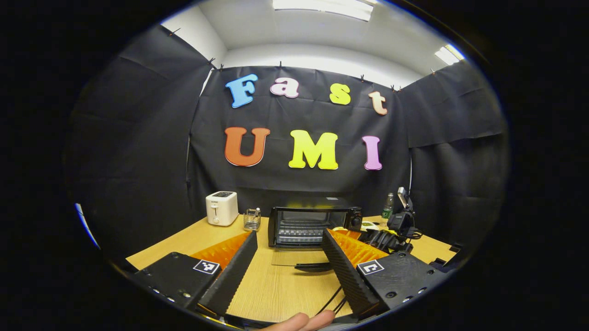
> How far off is the electric oven at (314, 226) from whoever took this picture? Measure in mm. Write numbers in words.
five hundred eighty-five millimetres
> How do the point at (184, 183) and the point at (362, 130) compare, which is closer to the camera?
the point at (184, 183)
> What's the range from the camera to the point at (373, 99)? Measure in mm. Write numbers in words.
one thousand seven millimetres
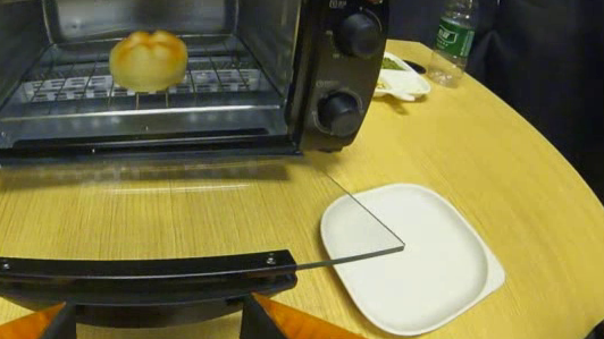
> How far off is the point at (65, 245) from whoever took this picture? Measure in mm. Write numbers in words.
one hundred ninety-seven millimetres
> How do the point at (244, 296) and the point at (428, 143) compare, which is closer to the camera?
the point at (244, 296)
> What's the range from the camera to the point at (350, 91)? Measure in mm. Write numbers in words.
two hundred sixty-nine millimetres
